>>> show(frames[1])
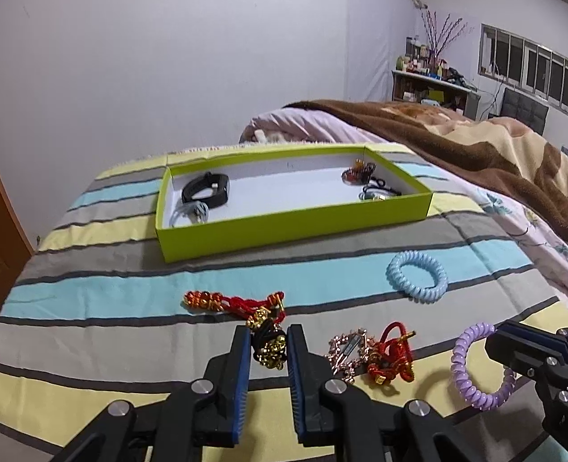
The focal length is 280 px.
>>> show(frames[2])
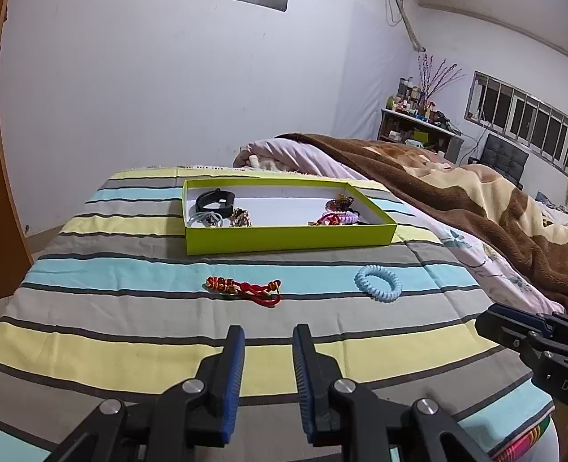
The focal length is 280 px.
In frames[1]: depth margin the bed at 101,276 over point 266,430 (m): 0.086
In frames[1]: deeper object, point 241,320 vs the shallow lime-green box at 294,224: shallow lime-green box at 294,224
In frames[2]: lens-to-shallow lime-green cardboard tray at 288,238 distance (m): 0.311
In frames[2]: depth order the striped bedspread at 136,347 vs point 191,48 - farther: point 191,48
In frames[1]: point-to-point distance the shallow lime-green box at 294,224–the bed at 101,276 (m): 0.176
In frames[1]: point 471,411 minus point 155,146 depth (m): -1.049
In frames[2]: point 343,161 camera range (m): 0.799
